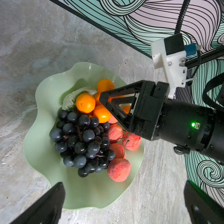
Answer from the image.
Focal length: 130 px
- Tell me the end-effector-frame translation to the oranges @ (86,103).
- 6.2 cm to the left, 1.1 cm up and 13.4 cm forward in the hand's frame.
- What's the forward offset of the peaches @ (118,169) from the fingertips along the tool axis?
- Around 9.2 cm to go.
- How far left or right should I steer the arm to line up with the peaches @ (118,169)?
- 0.9 cm to the left, more or less.
